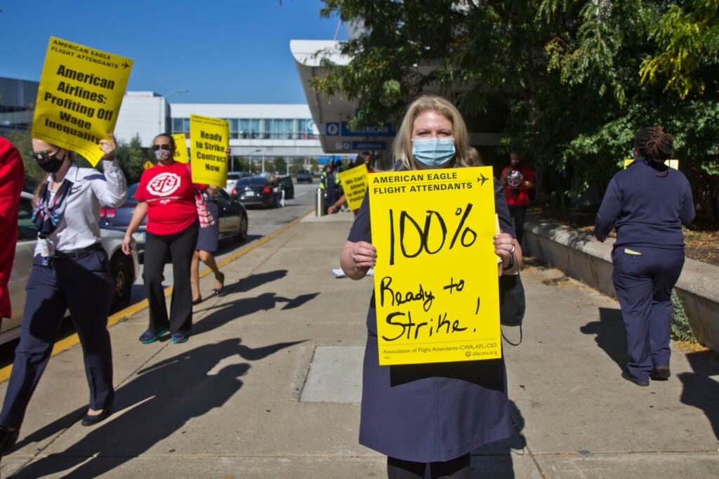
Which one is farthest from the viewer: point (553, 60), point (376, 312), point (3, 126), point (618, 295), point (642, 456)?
point (3, 126)

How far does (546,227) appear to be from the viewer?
9.52 meters

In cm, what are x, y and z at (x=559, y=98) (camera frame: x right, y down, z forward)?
(285, -201, 893)

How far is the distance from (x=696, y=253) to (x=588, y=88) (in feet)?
8.94

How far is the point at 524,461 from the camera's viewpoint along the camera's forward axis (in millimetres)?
3471

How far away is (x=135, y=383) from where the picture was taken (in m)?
4.76

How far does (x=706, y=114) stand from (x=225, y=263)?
7.51m

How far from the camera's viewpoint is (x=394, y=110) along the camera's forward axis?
1243cm

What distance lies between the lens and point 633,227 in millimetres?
4531

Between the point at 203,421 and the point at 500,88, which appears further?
the point at 500,88

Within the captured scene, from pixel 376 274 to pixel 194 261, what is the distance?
606 centimetres

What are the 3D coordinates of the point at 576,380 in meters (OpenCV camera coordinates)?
(1.62, 1.05, 4.68)

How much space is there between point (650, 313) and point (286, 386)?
2.73 meters

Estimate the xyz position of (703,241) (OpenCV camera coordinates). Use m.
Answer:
(4.09, 0.03, 7.44)

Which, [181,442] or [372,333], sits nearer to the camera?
[372,333]

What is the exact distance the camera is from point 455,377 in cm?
231

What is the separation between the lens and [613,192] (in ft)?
15.2

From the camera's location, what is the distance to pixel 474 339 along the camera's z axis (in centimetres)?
228

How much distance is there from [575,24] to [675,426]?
22.6ft

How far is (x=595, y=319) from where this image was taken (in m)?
6.36

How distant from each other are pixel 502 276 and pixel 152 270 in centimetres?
419

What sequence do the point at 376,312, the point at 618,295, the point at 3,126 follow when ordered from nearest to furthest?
the point at 376,312, the point at 618,295, the point at 3,126
